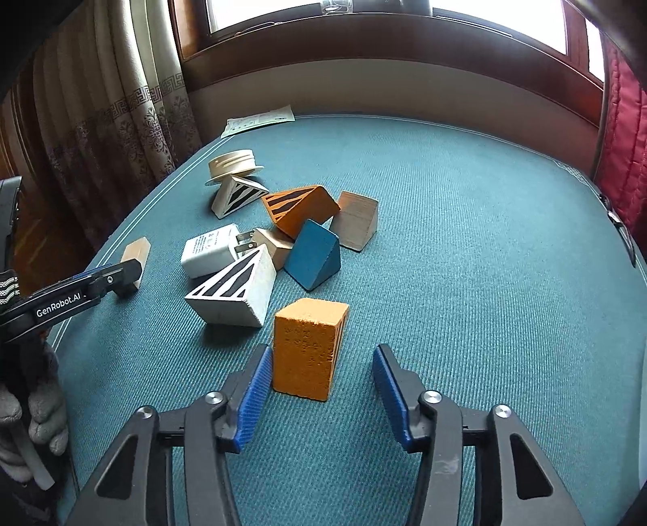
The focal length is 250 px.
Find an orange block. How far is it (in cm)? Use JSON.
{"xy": [290, 207], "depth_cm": 15.9}
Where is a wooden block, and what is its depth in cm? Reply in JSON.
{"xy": [356, 221], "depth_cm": 17.2}
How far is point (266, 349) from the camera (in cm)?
11.1
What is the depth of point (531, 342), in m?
0.12
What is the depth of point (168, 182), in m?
0.30
